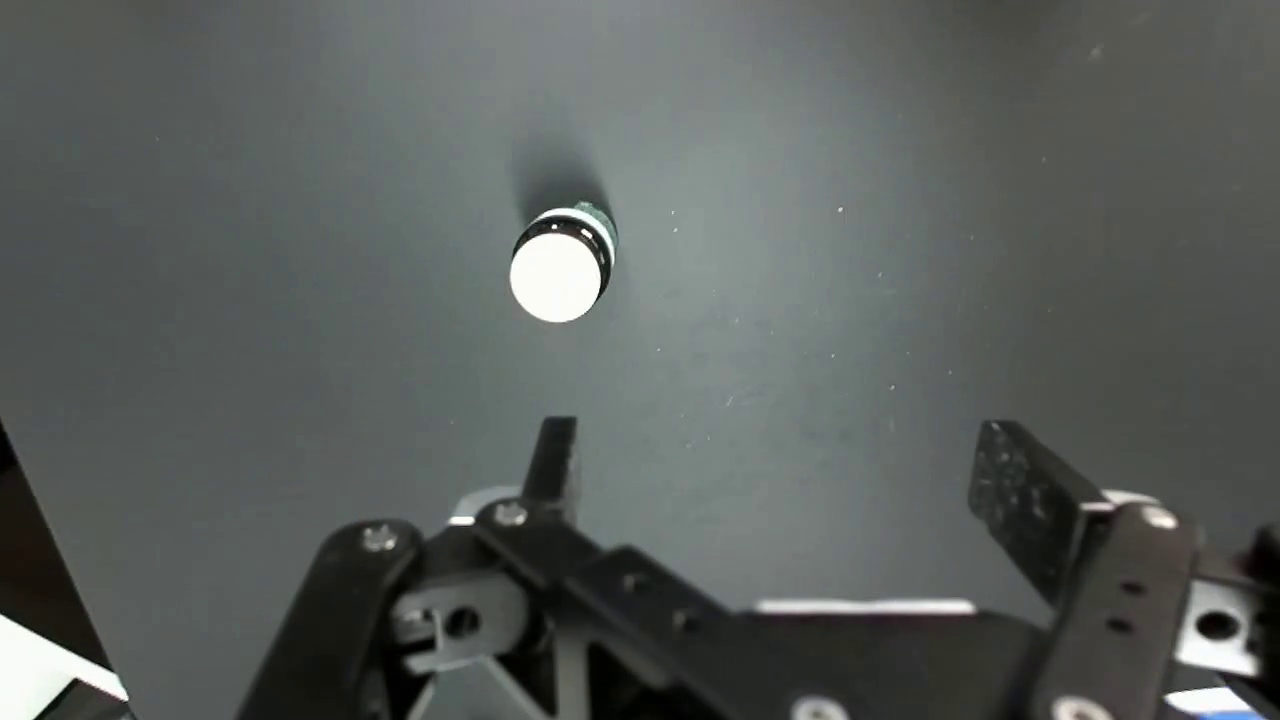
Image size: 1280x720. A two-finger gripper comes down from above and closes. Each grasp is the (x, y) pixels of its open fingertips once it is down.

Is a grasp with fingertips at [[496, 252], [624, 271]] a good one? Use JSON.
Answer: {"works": true}

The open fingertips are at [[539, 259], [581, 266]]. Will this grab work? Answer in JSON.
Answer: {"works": false, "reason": "too_narrow"}

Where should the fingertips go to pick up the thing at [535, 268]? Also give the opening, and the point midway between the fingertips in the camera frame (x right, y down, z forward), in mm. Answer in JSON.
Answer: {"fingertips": [[504, 232], [616, 288]], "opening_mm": 79, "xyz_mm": [-53, -65, 468]}

